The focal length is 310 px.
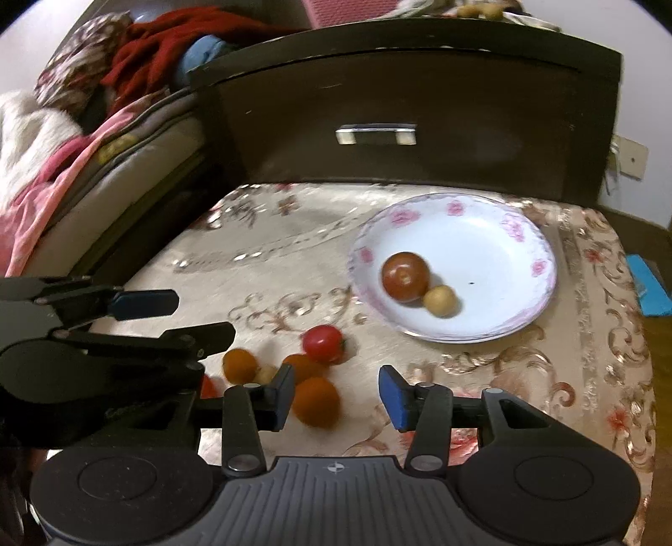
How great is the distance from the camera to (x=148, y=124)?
1.112 ft

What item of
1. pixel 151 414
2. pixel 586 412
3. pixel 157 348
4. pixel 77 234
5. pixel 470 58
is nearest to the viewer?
pixel 151 414

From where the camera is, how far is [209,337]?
18.0 centimetres

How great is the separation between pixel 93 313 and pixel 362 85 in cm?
33.1

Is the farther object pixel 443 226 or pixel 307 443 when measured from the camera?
pixel 443 226

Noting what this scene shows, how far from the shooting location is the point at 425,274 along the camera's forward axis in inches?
9.14

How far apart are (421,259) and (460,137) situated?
169 mm

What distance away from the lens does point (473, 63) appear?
0.220 metres

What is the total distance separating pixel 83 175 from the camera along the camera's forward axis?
27.4 centimetres

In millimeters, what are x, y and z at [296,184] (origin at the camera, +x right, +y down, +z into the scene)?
(-59, -161, 422)

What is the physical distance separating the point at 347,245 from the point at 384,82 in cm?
18.9

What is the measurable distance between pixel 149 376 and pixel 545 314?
277mm

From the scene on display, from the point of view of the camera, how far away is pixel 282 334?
273 mm

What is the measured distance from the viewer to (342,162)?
37.5 centimetres

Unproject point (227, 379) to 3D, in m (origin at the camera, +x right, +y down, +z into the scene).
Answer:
(-0.091, 0.067, 0.237)

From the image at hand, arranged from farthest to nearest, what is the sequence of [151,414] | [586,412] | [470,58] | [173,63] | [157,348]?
[173,63] → [470,58] → [586,412] → [157,348] → [151,414]

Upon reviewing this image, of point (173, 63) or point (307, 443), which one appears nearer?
point (307, 443)

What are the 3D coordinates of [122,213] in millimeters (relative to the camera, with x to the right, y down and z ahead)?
(-293, -113, 338)

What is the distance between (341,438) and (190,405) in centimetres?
15.0

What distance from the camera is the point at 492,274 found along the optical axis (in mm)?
252

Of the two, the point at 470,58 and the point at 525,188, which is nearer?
the point at 470,58

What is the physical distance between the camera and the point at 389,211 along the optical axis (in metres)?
0.304

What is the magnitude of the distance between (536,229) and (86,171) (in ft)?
1.695
